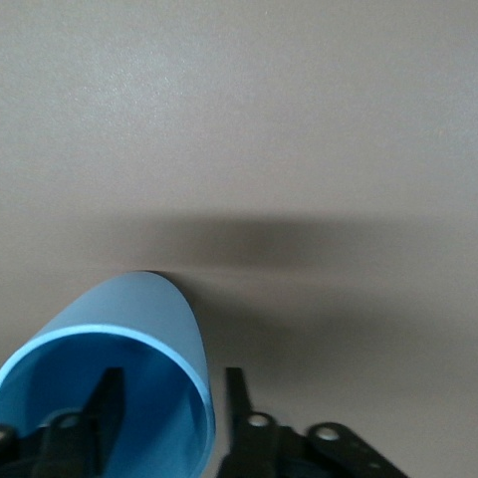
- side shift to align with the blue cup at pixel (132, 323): Left by 1.3 centimeters
